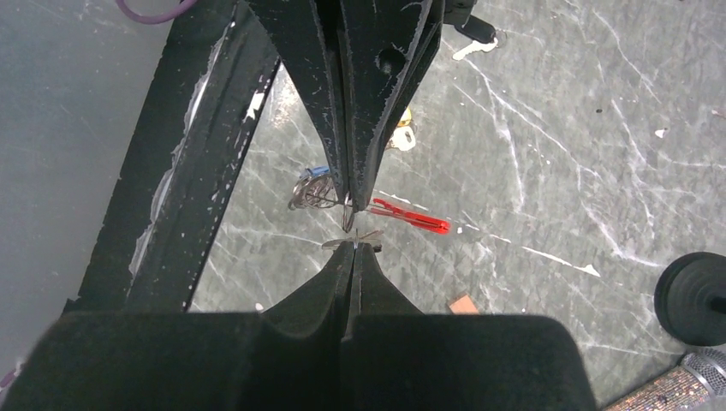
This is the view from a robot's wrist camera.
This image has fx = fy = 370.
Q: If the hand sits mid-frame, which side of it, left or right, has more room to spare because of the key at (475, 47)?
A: Left.
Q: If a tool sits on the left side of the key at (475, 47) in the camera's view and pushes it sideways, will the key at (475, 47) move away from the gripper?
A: Yes.
